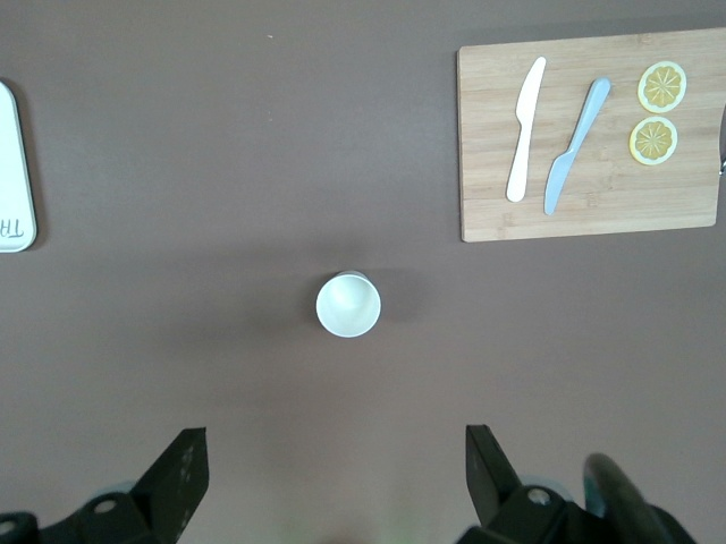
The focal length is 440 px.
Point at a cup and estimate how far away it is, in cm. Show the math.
Pixel: (348, 300)
Endpoints: (325, 328), (371, 283)
Span in the image = √((371 - 325)² + (328 - 283)²) = 64 px
Actual span ≈ 8.4 cm
Distance from the camera = focal length × actual span / span in the image = 440 × 8.4 / 64 = 57.8 cm
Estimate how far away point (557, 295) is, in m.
0.60
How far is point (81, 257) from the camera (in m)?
0.59
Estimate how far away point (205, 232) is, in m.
0.58
